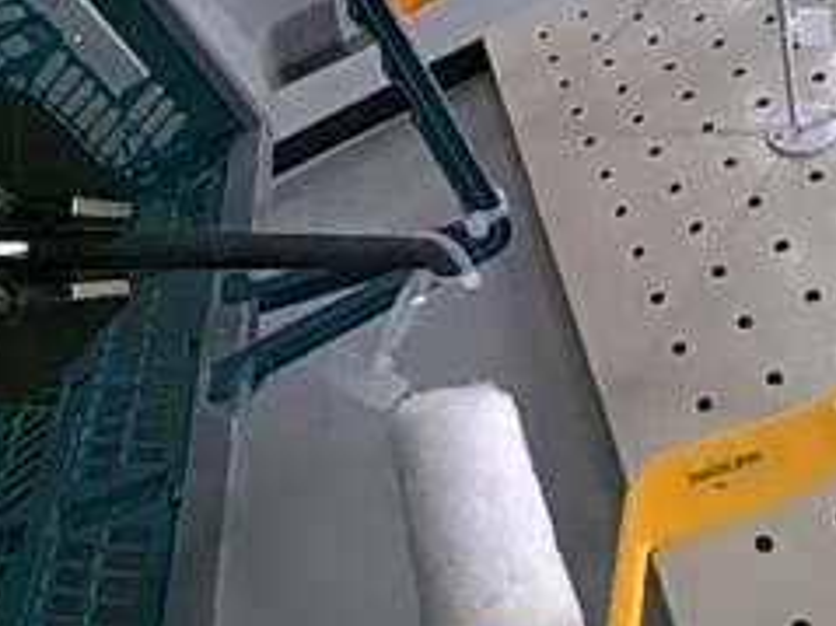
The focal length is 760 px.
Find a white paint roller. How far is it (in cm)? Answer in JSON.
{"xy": [498, 603], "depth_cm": 19.0}
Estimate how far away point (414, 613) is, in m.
0.349
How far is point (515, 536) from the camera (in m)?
0.201
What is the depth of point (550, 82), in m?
0.472
